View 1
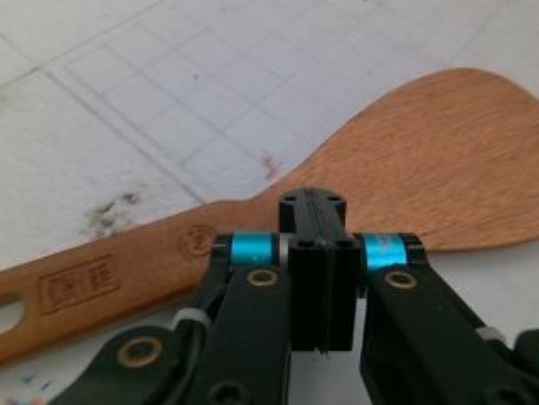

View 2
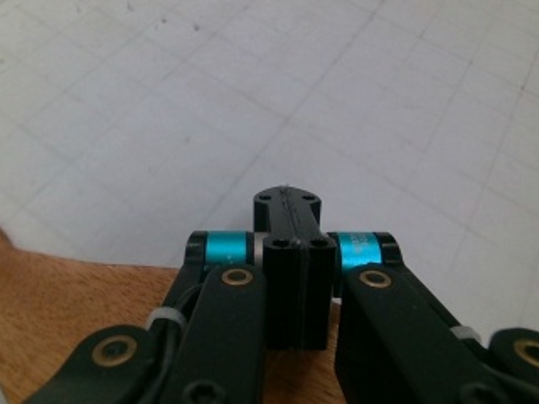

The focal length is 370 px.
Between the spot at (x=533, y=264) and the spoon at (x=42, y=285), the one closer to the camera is the spoon at (x=42, y=285).
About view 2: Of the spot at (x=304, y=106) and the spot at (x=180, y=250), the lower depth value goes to the spot at (x=180, y=250).
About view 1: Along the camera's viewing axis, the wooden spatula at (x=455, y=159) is one hundred seventeen millimetres out.
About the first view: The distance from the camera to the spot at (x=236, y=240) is seventy-seven millimetres.
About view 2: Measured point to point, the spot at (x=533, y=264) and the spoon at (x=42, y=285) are one hundred forty-seven millimetres apart.
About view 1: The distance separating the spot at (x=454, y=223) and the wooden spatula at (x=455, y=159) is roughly twenty-five millimetres.
